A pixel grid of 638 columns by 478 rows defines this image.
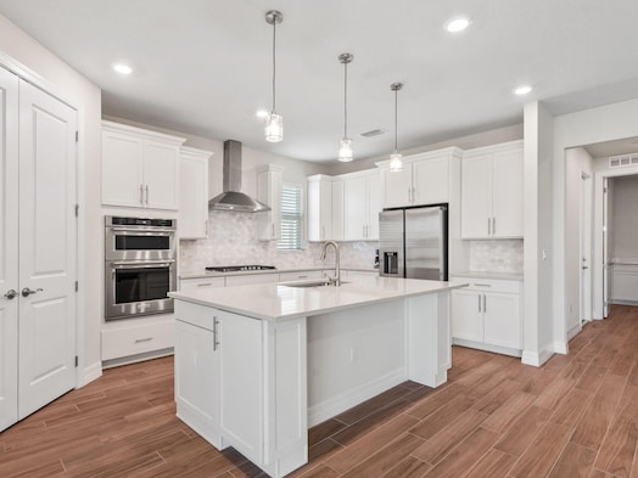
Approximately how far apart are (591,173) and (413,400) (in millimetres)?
4926

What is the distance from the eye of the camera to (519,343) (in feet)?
13.4

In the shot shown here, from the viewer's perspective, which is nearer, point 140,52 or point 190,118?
point 140,52

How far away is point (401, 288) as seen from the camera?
9.13 ft

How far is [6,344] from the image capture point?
2233mm

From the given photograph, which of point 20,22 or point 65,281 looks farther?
point 65,281

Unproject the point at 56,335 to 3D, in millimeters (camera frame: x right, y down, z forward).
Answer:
(-2048, 751, 2697)

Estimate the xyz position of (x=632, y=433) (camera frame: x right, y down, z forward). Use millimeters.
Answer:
(1996, 1250, 2478)

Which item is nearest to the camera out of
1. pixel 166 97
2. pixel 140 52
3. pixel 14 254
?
pixel 14 254

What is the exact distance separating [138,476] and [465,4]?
327 centimetres

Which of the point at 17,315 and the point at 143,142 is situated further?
the point at 143,142

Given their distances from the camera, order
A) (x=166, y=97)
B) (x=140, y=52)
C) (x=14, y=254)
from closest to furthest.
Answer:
(x=14, y=254)
(x=140, y=52)
(x=166, y=97)

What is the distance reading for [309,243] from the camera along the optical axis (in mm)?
6481

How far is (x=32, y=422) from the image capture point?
7.69 ft

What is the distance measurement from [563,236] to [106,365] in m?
5.06

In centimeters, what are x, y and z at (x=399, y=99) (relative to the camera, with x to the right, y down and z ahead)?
(80, -141, 380)

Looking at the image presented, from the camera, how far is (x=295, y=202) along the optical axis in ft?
20.4

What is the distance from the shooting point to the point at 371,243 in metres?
6.26

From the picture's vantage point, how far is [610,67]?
3203 mm

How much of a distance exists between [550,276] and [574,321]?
116 cm

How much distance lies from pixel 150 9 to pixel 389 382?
10.5 feet

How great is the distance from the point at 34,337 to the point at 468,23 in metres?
3.68

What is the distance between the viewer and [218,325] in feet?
6.92
